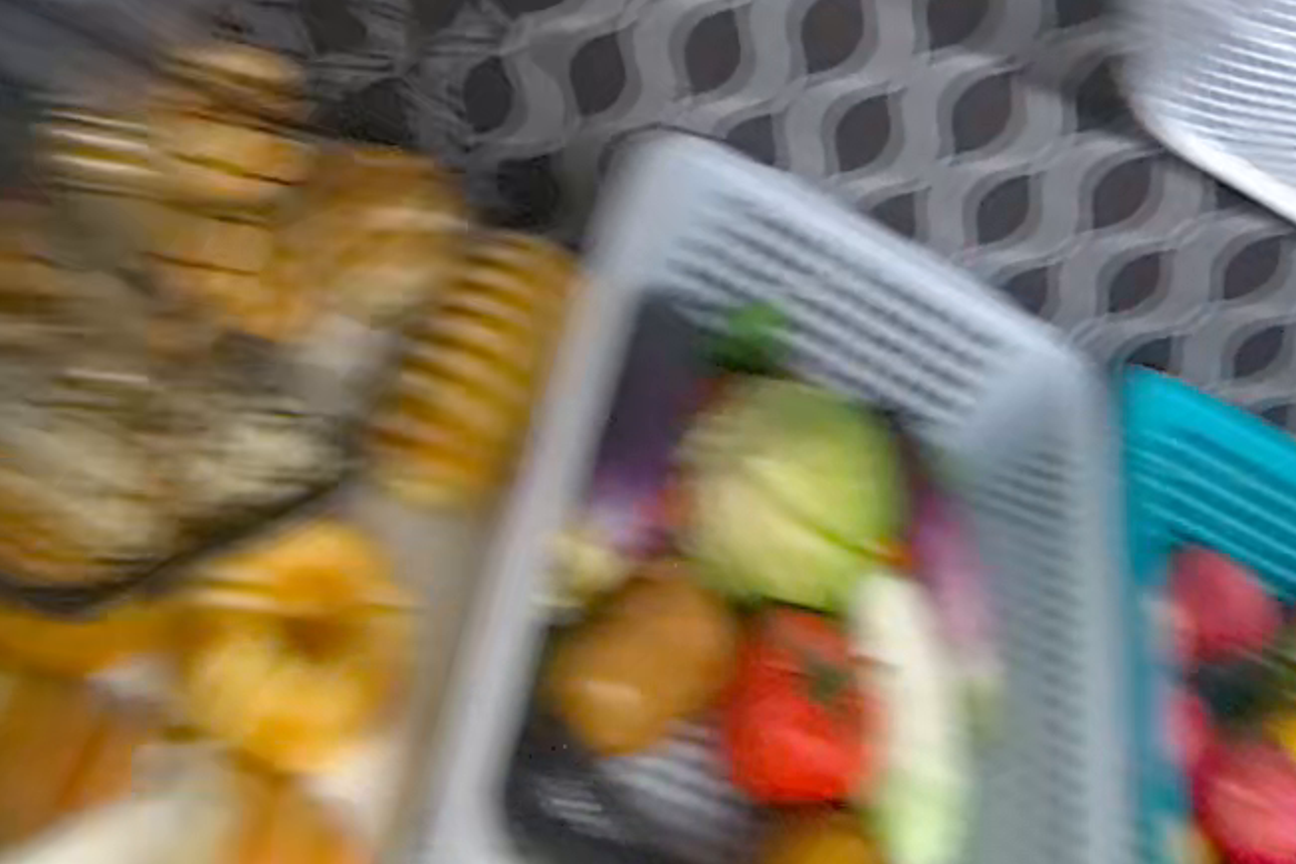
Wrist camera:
### which is bigger, the white basket seen at x=711, y=233 or the cabbage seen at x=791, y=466, in real life?
The white basket

### Picture-wise, is the white basket seen at x=711, y=233 up or down from the cabbage?
Up

